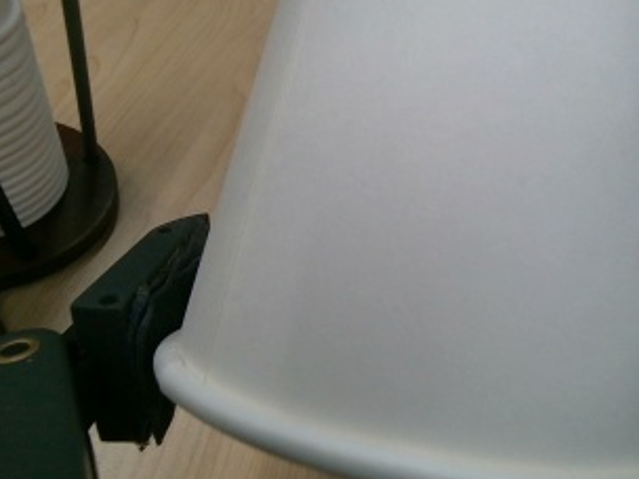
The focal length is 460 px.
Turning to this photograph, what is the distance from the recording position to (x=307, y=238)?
0.062 metres

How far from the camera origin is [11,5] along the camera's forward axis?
164 millimetres

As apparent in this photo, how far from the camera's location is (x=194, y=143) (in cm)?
28.7

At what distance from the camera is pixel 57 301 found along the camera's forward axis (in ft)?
0.671

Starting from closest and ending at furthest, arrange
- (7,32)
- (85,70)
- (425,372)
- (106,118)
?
(425,372), (7,32), (85,70), (106,118)

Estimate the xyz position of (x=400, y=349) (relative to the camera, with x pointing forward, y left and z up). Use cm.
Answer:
(5.7, -1.0, -1.4)

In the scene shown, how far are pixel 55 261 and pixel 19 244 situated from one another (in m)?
0.017

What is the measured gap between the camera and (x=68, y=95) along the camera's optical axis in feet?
0.954

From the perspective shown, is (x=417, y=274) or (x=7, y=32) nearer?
(x=417, y=274)

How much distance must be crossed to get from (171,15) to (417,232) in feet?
1.302

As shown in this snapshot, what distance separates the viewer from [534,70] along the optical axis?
0.187ft

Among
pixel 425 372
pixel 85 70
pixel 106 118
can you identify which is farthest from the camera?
pixel 106 118

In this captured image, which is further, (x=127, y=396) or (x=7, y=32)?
(x=7, y=32)

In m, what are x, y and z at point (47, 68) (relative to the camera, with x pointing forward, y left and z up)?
(0.303, 0.178, 0.112)

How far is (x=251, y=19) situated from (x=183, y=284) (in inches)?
15.16

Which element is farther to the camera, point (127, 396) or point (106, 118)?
point (106, 118)

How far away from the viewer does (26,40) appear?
174 millimetres

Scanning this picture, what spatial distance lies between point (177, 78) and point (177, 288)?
0.287 meters

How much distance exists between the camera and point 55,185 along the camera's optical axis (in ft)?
0.713

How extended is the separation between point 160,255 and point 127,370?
2.0 cm

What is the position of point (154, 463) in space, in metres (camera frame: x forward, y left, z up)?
(0.173, 0.061, -0.083)

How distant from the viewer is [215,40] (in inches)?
14.56

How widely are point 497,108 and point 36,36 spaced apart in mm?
366
